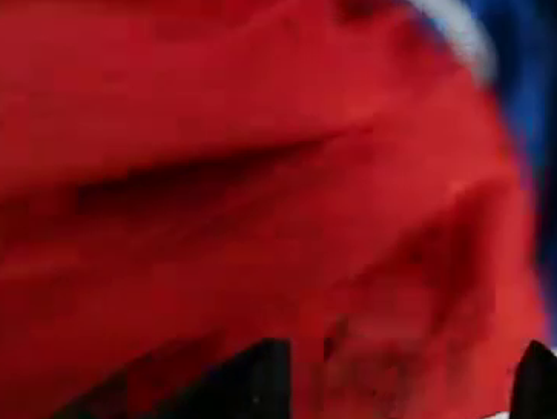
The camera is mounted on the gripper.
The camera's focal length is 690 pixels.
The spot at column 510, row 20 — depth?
15.4 centimeters
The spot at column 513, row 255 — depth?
15.4 centimeters
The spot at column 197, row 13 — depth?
13.5 centimeters
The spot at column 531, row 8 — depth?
15.3 centimeters
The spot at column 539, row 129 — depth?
15.7 centimeters
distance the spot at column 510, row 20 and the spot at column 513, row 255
5.2 centimeters
